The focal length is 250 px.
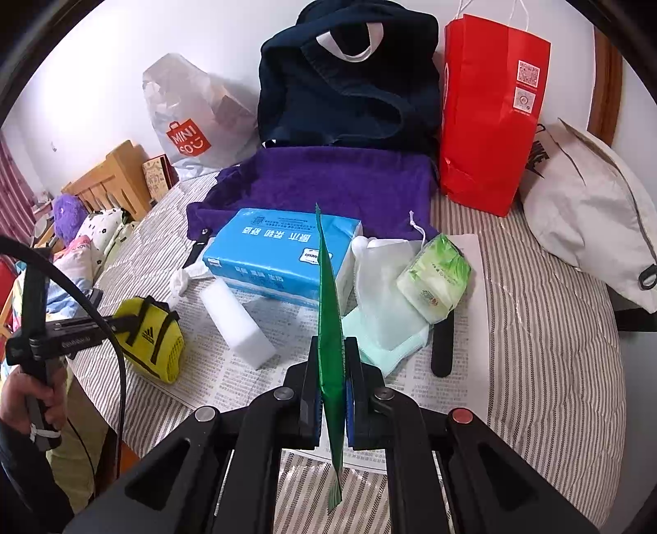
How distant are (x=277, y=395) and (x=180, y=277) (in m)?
0.29

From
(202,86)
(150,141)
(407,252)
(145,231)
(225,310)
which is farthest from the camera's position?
(150,141)

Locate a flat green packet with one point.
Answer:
(330, 312)

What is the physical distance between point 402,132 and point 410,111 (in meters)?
0.04

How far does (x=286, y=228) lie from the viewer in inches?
9.73

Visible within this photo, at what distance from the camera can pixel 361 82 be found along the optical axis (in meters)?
0.34

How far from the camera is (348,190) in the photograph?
374mm

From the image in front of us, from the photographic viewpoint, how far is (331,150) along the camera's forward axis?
0.41 m

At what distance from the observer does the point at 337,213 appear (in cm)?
34.0

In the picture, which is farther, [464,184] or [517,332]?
[464,184]

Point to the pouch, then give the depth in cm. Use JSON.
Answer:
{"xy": [152, 340], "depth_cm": 21.2}

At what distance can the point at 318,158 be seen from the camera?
1.390 ft

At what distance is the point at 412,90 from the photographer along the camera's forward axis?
34.0cm

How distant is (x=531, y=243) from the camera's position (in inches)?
10.85

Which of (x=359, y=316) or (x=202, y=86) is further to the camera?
(x=202, y=86)

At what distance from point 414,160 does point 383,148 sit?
0.06 meters

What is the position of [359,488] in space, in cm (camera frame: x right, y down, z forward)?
(2.0, 16.5, 14.8)

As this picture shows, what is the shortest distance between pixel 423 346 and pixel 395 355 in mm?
30

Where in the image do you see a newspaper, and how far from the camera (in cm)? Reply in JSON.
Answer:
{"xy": [230, 370], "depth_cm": 22.1}

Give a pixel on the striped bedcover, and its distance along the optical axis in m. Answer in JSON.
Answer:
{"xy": [546, 328], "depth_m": 0.201}

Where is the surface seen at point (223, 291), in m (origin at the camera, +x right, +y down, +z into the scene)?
(-0.102, 0.011, 0.220)
